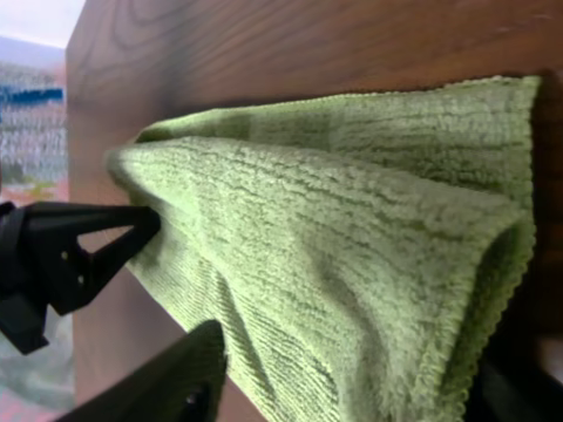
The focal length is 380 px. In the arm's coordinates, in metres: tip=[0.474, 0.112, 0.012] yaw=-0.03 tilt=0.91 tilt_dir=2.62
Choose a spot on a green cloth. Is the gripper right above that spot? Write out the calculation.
Green cloth: pixel (341, 203)
Spot straight below the gripper: (360, 340)
Gap right in the image: about -0.006 m
Gap up in the image: about 0.036 m
Image right, in the arm's axes = (cos(yaw), sin(yaw)) = (cos(-0.03), sin(-0.03)) = (1.000, -0.030)
Image up, in the arm's axes = (-sin(yaw), cos(yaw)) = (0.030, 1.000)
Move = gap right * image right + gap up * image up = -0.006 * (1.000, -0.030) + 0.036 * (0.030, 1.000) = (-0.005, 0.036) m
New position = tip + move = (0.474, 0.112) + (-0.005, 0.036) = (0.469, 0.148) m
Length of the move = sqrt((-0.005)^2 + 0.036^2) = 0.036 m
Lined up (within 0.02 m)? 0.036 >= 0.02, so no
